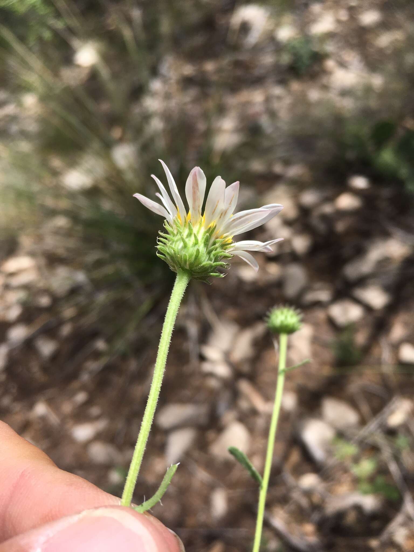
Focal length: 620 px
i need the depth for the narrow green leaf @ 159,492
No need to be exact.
7 cm, roughly.
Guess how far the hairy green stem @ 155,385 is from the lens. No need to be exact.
It's 8 cm away.
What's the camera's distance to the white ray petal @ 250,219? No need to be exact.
9 cm, roughly.
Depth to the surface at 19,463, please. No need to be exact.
The camera is 10 cm from the surface at 19,463.
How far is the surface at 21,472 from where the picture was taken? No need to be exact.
The camera is 10 cm from the surface at 21,472.
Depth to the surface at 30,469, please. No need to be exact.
Roughly 10 cm from the viewpoint.
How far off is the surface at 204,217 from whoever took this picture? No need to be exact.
Somewhere near 9 cm.
